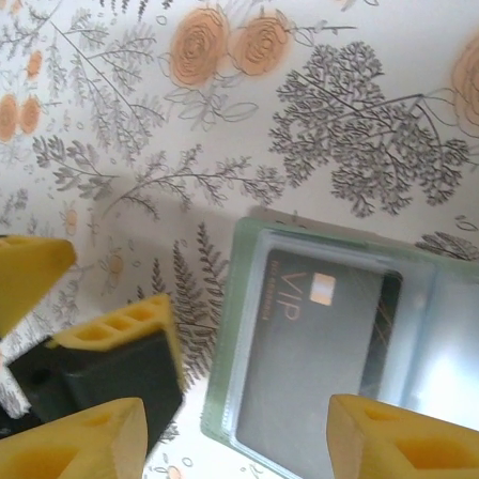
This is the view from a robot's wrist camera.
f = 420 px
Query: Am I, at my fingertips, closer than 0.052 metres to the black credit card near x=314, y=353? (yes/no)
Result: no
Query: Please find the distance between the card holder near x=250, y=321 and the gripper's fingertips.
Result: approx 0.098 metres
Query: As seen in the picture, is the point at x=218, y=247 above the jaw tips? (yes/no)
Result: yes
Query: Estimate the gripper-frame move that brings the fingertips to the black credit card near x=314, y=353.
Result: 0.031 metres right, 0.030 metres down, 0.060 metres forward
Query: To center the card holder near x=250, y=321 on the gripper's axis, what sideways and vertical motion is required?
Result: 0.008 metres right, 0.036 metres down
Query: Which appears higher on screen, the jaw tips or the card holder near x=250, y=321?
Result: the card holder near x=250, y=321
